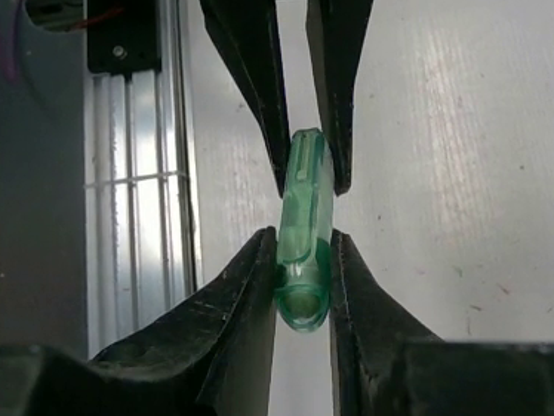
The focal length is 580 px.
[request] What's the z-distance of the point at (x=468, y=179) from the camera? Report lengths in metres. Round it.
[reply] Around 0.48 m.
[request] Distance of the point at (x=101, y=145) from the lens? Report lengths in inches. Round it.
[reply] Around 22 in.
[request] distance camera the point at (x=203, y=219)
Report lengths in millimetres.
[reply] Around 521 mm.
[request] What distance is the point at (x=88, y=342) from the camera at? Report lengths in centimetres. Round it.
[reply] Around 52 cm.
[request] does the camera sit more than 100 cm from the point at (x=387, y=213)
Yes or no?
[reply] No.
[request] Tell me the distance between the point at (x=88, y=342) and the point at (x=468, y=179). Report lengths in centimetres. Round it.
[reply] Around 35 cm.
